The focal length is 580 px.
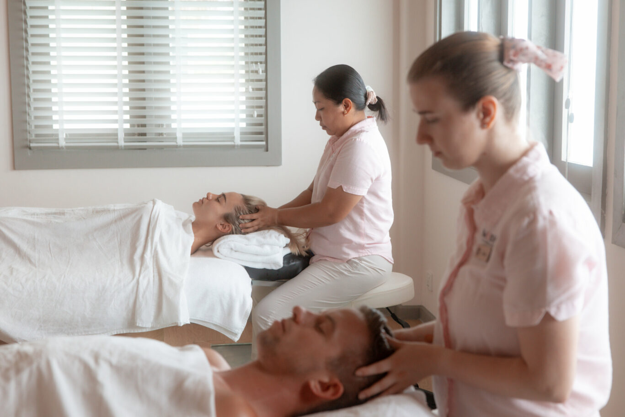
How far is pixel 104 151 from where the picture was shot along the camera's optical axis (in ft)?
10.7

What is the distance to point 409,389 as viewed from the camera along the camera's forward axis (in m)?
1.24

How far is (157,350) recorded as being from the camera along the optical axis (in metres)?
1.22

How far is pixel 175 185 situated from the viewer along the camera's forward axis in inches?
131

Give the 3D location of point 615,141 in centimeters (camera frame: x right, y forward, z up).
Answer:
(83, 159, 18)

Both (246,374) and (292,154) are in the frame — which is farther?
(292,154)

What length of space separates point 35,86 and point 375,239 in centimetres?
217

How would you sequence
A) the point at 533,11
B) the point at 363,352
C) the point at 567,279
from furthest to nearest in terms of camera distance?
the point at 533,11
the point at 363,352
the point at 567,279

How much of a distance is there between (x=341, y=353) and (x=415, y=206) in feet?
7.46

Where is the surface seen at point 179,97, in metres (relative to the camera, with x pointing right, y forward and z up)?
(-0.76, 3.30, 0.63)

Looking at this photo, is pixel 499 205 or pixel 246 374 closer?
pixel 499 205

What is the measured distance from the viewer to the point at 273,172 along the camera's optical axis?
3373 millimetres

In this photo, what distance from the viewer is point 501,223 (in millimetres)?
913

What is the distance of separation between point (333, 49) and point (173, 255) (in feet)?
5.39

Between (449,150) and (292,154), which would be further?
(292,154)

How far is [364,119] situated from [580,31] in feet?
2.59

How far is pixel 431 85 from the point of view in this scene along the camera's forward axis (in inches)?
36.3

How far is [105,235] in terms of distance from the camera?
2350mm

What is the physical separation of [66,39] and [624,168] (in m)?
2.85

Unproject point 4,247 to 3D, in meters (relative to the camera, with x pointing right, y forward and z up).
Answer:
(-1.21, 2.28, -0.15)

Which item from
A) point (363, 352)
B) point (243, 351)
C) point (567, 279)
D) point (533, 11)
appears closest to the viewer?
point (567, 279)

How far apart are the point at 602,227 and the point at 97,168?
2.61 m

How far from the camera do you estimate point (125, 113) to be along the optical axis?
327 centimetres
